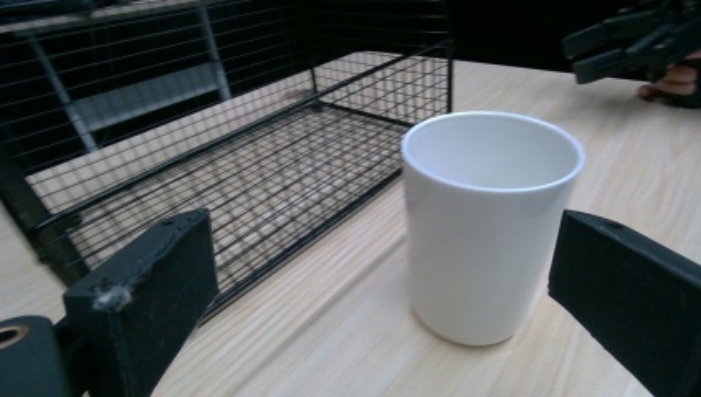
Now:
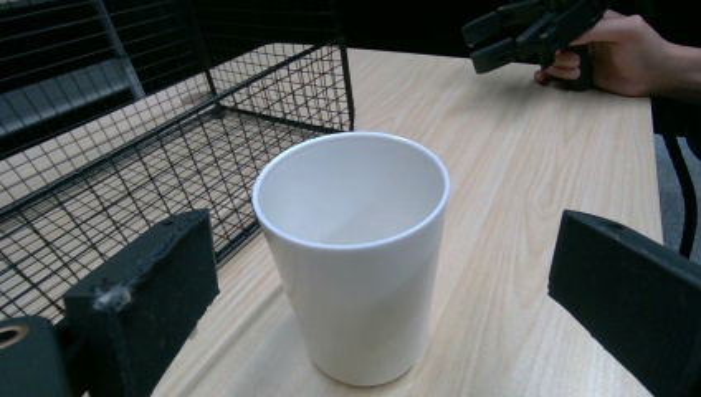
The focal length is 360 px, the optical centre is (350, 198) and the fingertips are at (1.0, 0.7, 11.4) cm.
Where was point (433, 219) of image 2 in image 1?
[563, 183]
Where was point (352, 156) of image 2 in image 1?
[475, 134]
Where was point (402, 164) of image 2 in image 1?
[526, 142]
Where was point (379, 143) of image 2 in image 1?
[503, 121]
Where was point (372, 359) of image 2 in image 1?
[475, 320]
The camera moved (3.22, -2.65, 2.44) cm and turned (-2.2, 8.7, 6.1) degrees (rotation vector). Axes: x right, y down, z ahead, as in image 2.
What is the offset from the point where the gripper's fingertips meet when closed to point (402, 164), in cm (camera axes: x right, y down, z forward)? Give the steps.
Match in image 1: (526, 142)
Lens distortion: small
Corrected for the turn = (526, 142) rotated by (2.2, -8.7, -6.1) degrees = (456, 117)
Disparity in x = 456 - 402 = 54 px
Pixels from centre = 456 - 350 = 106 px
Depth = (focal length * move right - pixels from centre * move ahead) / disparity = (360 * 3.22 - 106 * 2.44) / 54 = (1159.2 - 258.64) / 54 = 900.56 / 54 = 16.7 cm
Right of the camera = (x - centre x) * depth / focal length = (402 - 350) * 16.7 / 360 = 2.4 cm
Down from the camera = (y - centre y) * depth / focal length = (164 - 198) * 16.7 / 360 = -1.6 cm
Offset = (right, down, depth) - fingertips = (2.4, -1.6, 16.7) - (1.0, 0.7, 11.4) = (1.4, -2.3, 5.3) cm
Would closing now pinch that exact spot? no
